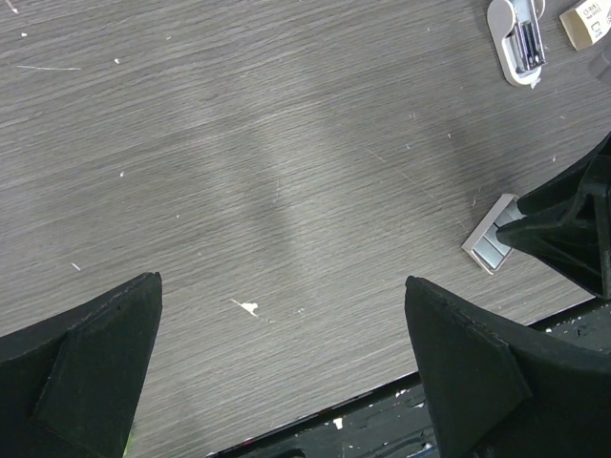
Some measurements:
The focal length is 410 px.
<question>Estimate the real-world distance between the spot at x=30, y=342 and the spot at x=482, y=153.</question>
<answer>About 0.321 metres.</answer>
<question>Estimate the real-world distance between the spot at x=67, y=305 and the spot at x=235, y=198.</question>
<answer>About 0.135 metres.</answer>
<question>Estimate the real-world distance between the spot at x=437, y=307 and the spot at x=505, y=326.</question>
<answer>About 0.024 metres.</answer>
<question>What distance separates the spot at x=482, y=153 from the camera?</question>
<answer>About 0.324 metres.</answer>
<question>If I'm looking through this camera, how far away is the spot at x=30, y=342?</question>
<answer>About 0.080 metres.</answer>
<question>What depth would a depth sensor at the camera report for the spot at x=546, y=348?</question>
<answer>About 0.081 metres.</answer>
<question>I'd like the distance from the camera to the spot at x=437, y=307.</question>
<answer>About 0.117 metres.</answer>
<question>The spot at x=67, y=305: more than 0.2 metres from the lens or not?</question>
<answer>Yep.</answer>
